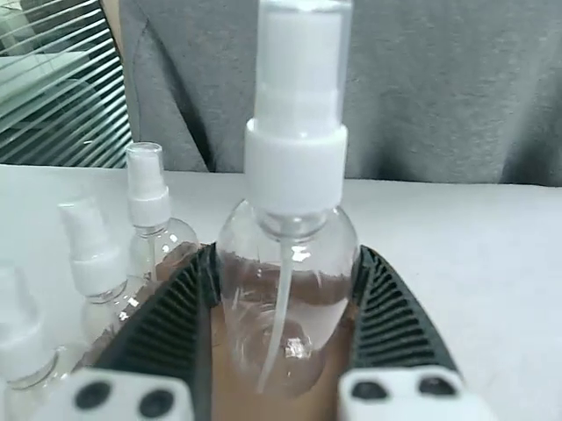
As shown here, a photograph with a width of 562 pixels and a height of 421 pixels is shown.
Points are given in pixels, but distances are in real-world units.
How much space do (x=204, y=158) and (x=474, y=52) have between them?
0.30 metres

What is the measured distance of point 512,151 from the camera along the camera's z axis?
364mm

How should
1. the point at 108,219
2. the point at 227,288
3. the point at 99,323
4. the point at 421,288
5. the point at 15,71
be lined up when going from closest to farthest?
1. the point at 227,288
2. the point at 99,323
3. the point at 421,288
4. the point at 108,219
5. the point at 15,71

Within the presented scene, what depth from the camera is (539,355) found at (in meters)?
0.25

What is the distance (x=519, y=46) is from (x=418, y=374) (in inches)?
11.99

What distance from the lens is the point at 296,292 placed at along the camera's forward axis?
0.404ft

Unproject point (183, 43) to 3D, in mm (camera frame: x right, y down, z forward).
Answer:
(-104, -162, 385)

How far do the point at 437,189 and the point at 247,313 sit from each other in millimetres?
319

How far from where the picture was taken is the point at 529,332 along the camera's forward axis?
0.27 meters

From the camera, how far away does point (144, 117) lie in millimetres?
453

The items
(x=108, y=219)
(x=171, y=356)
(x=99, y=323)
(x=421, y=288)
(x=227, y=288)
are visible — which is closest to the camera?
(x=171, y=356)

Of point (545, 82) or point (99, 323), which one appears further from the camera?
point (545, 82)

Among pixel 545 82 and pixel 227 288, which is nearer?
pixel 227 288

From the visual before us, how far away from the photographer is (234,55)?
14.79 inches

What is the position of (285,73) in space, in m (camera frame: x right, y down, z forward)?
(-0.001, -0.033, 0.096)

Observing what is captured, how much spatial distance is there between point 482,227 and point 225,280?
0.29 meters

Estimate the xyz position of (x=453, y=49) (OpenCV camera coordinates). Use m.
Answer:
(0.127, -0.126, 0.311)

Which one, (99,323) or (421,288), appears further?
(421,288)

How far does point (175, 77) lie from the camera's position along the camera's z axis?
1.381 feet

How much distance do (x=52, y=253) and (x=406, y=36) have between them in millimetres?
378

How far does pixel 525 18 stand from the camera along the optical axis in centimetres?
28.4

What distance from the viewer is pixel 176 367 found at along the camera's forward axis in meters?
0.09

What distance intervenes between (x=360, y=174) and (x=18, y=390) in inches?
13.61
